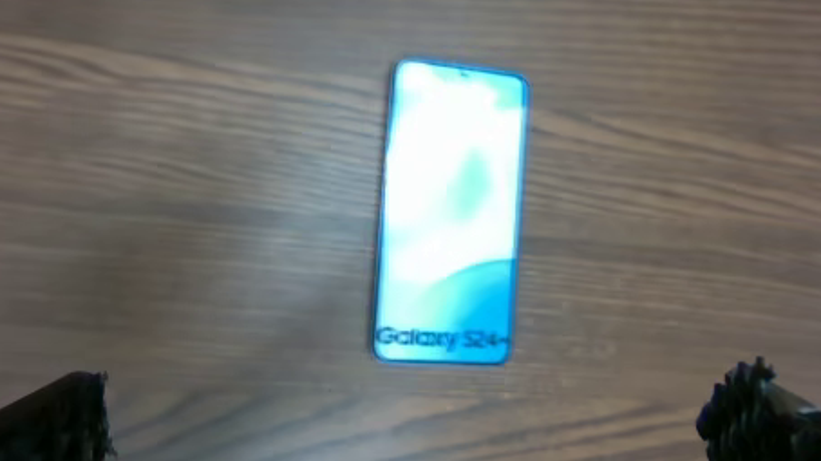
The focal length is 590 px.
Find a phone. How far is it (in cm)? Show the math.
Location: (458, 105)
Edge pixels: (440, 362), (460, 66)
Size in the image = √((460 - 440)² + (362 - 66)²) = 297 px
Physical size ≈ 15.6 cm
Depth = focal length · physical size / size in the image = 590 · 15.6 / 297 = 31.0 cm
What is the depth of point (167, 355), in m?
0.283
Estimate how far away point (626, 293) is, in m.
0.340
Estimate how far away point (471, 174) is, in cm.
31.6
